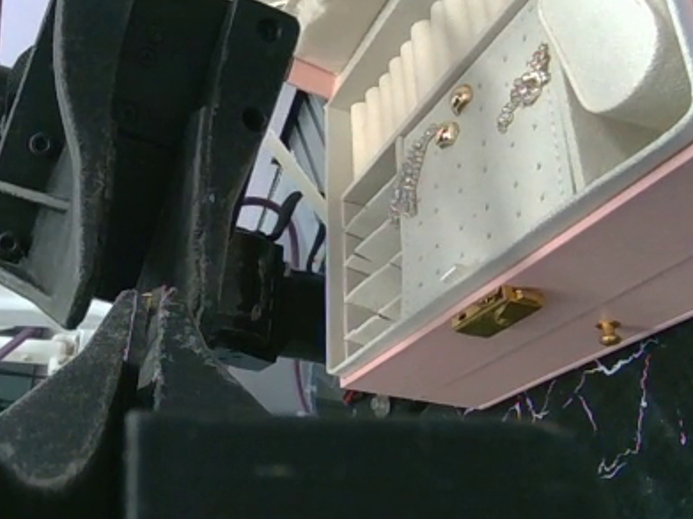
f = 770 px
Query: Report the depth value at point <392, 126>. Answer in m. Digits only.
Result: 0.400
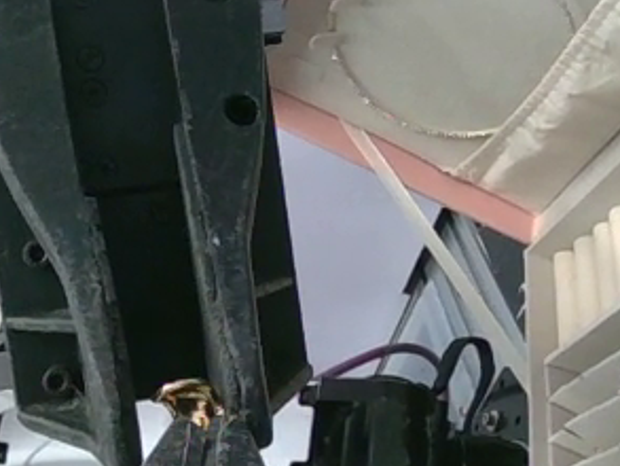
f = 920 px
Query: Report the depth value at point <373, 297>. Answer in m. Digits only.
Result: 0.855
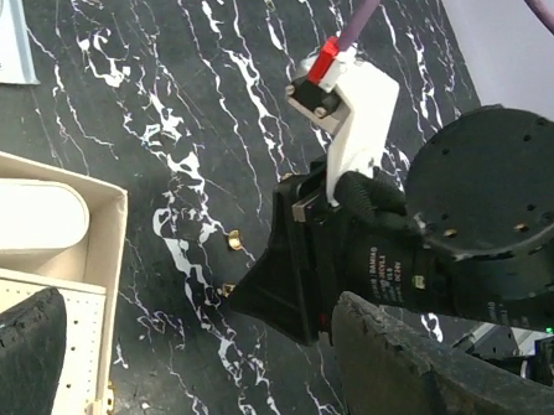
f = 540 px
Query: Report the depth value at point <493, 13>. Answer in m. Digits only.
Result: 0.745
